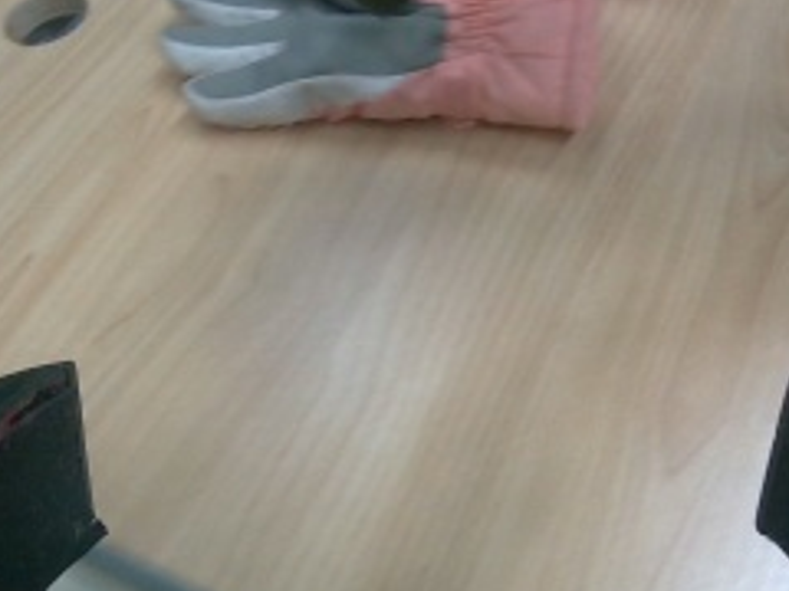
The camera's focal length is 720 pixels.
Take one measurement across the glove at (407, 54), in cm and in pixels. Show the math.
True size ≈ 19.8 cm
Endpoints: (166, 54), (593, 54)
Size in pixels = 593 - 166 = 427 px
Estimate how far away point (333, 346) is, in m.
0.28
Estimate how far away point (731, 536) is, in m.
0.23
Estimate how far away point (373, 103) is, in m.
0.32
